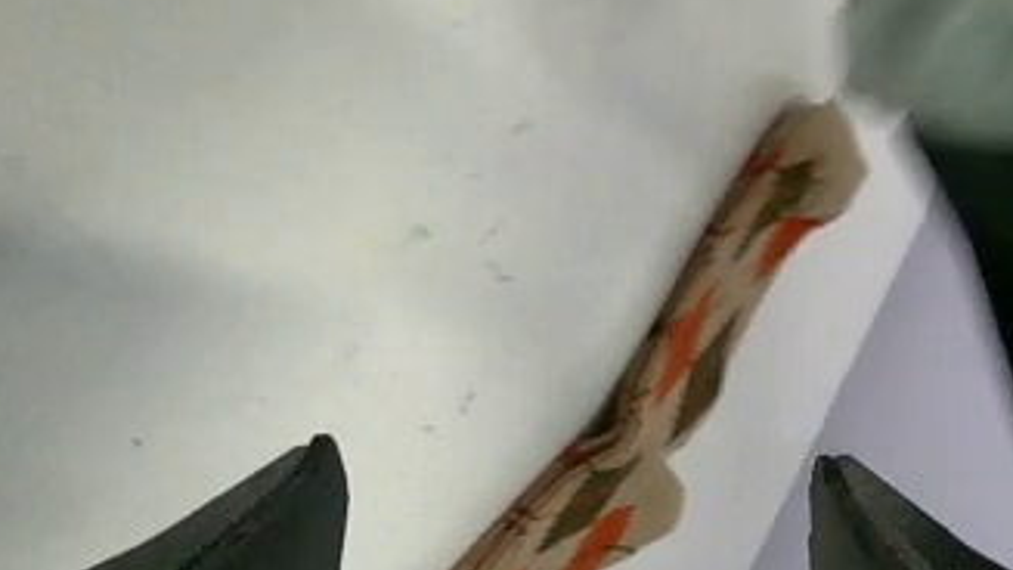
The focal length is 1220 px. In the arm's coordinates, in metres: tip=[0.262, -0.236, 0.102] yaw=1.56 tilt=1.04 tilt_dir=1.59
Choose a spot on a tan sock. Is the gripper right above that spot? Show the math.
Tan sock: at (608, 494)
Going straight down, the gripper lands at: (50, 205)
Error right in the image ≈ 0.126 m
Error up in the image ≈ -0.227 m
Image right, in the arm's axes = (cos(yaw), sin(yaw)) = (cos(1.56), sin(1.56)) = (0.011, 1.000)
Image up, in the arm's axes = (-sin(yaw), cos(yaw)) = (-1.000, 0.011)
Move = error right · image right + error up · image up = 0.126 · (0.011, 1.000) + (-0.227) · (-1.000, 0.011) = (0.228, 0.124) m
New position = tip + move = (0.262, -0.236) + (0.228, 0.124) = (0.490, -0.112) m
Length of the move = √(0.228² + 0.124²) = 0.260 m
Lined up (within 0.02 m)? 0.260 ≥ 0.02, so no
